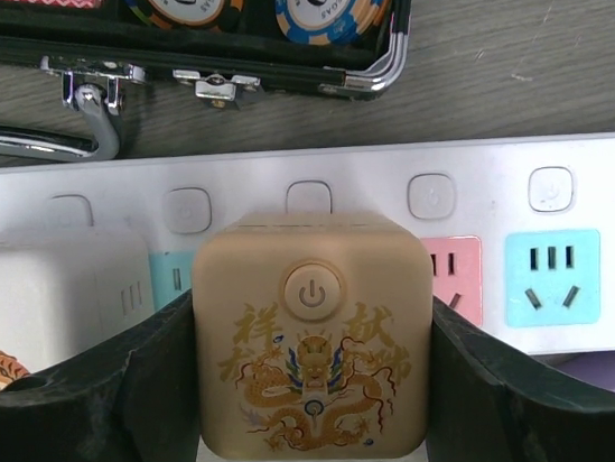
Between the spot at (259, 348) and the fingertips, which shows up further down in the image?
The spot at (259, 348).
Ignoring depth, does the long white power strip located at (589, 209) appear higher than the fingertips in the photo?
Yes.
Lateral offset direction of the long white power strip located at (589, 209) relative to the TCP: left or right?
Right.
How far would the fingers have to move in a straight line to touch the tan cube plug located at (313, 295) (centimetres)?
Approximately 4.1cm.
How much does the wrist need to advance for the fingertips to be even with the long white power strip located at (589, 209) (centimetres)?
Approximately 3.5cm.
